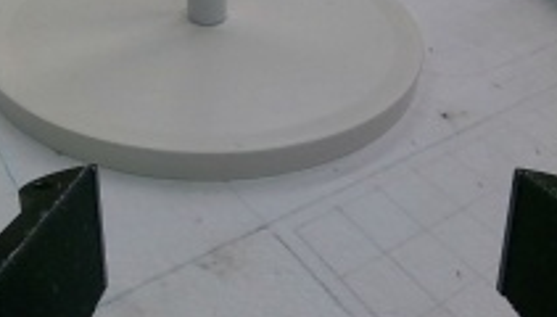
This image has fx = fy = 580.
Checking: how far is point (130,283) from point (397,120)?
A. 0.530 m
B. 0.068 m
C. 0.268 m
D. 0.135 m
D
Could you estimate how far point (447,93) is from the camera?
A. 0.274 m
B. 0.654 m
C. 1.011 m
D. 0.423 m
A
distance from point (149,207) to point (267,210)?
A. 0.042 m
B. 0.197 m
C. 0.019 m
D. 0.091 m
A
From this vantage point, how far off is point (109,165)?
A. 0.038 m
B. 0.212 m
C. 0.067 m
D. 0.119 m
B
